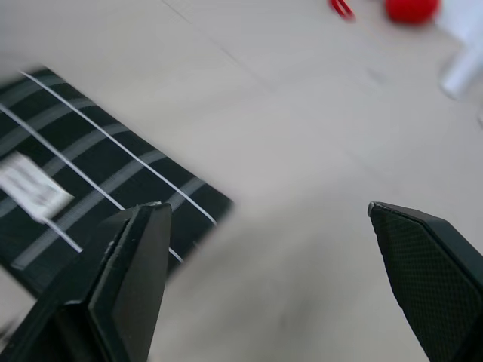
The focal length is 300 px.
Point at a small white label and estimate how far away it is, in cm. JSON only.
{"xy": [38, 194], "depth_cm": 20.7}
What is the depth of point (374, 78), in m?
0.40
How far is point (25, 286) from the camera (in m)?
0.18
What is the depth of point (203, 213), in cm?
21.9
